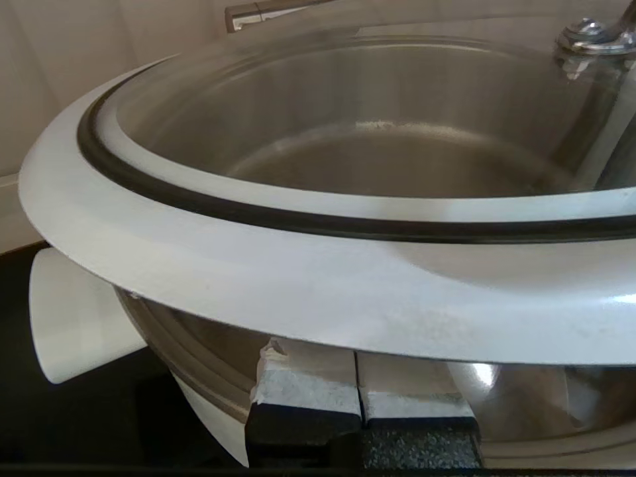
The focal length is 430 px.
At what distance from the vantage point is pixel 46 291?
0.639 feet

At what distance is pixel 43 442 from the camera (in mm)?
237

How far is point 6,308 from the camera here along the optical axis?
0.305 meters

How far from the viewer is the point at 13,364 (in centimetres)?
27.3

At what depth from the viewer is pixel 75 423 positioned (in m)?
0.244

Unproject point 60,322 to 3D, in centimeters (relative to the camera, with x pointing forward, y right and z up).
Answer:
(18.7, -11.5, -3.8)

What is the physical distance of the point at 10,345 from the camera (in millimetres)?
282

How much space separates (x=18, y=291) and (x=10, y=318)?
25 millimetres

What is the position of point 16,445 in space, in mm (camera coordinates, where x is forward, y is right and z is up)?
(236, -172, -118)

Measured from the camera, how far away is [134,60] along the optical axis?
0.368 metres

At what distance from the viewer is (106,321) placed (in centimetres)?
18.8

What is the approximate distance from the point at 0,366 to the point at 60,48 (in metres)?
0.245

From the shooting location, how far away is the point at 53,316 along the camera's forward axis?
0.188 m

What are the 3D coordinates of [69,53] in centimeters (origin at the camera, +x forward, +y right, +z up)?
(34.1, -20.2, 15.0)
